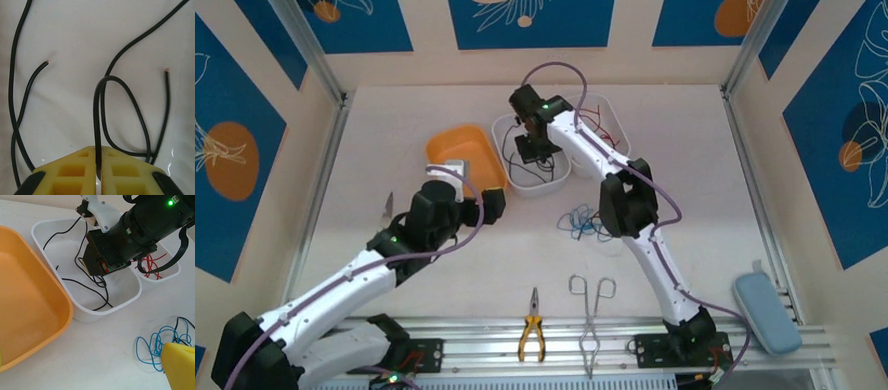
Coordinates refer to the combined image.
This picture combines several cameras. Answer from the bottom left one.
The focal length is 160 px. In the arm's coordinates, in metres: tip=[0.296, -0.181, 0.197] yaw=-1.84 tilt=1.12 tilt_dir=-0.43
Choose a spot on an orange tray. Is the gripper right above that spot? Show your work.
Orange tray: pixel (63, 301)
Where the gripper would land: (43, 387)
Offset right in the image ≈ 0.011 m
Offset up in the image ≈ 0.115 m
Image right, in the arm's axes = (cos(yaw), sin(yaw)) = (cos(-1.84), sin(-1.84)) = (-0.266, -0.964)
Image up, in the arm's axes = (-sin(yaw), cos(yaw)) = (0.964, -0.266)
Move = offset right * image right + offset up * image up = 0.011 * (-0.266, -0.964) + 0.115 * (0.964, -0.266) = (0.108, -0.041) m
Target = tip + move = (0.296, -0.181) + (0.108, -0.041) = (0.404, -0.222) m
Distance to move = sqrt(0.108^2 + (-0.041)^2) = 0.116 m
Lined up (within 0.02 m)? 0.116 >= 0.02, so no
